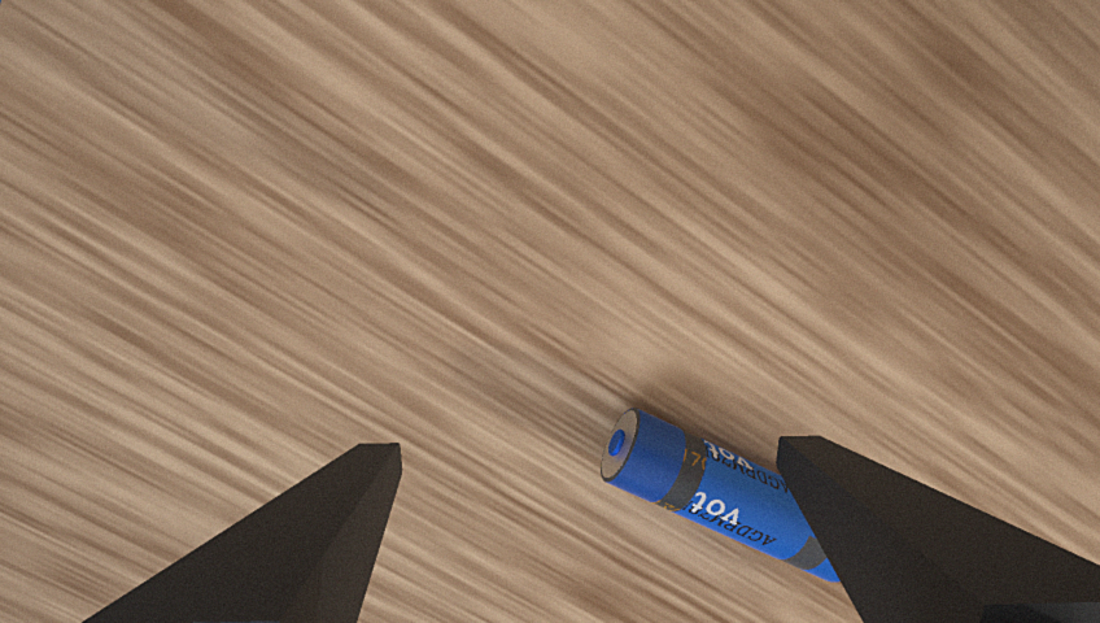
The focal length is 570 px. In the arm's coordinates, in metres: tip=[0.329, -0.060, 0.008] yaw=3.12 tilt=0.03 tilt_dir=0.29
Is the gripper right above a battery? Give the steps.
Battery: at (711, 489)
Spot straight below the gripper: (581, 369)
Offset right in the picture ≈ 0.032 m
Offset up in the picture ≈ -0.024 m
Picture right, in the arm's axes = (cos(yaw), sin(yaw)) = (cos(3.12), sin(3.12)) = (-1.000, 0.022)
Picture up, in the arm's axes = (-sin(yaw), cos(yaw)) = (-0.022, -1.000)
Move = offset right * picture right + offset up * picture up = 0.032 * (-1.000, 0.022) + (-0.024) * (-0.022, -1.000) = (-0.031, 0.025) m
New position = tip + move = (0.329, -0.060) + (-0.031, 0.025) = (0.298, -0.035) m
Length of the move = sqrt((-0.031)^2 + 0.025^2) = 0.040 m
Lined up (within 0.02 m)? 0.040 >= 0.02, so no
